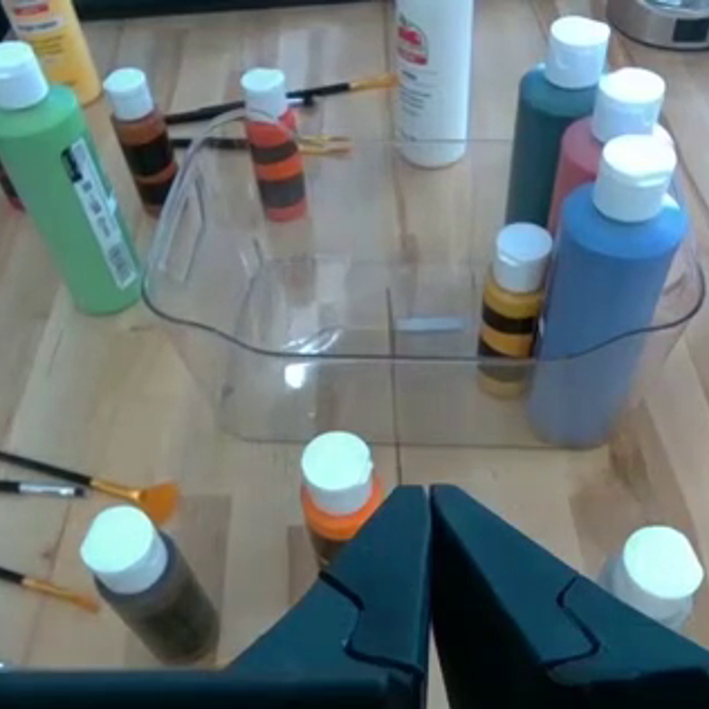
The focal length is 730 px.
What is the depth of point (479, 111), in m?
0.59
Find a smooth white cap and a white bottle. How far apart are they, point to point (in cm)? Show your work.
Smooth white cap: pixel (122, 548), depth ~ 26.2 cm
White bottle: pixel (452, 52), depth ~ 47.4 cm
Difference across the image ~ 31.5 cm
Depth difference = 47.4 - 26.2 = 21.2 cm
Straight-line distance = sqrt(difference across the image**2 + depth difference**2) = sqrt(31.5**2 + 21.2**2) = 38.0 cm
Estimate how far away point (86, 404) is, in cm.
42.9
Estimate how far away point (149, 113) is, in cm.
47.2
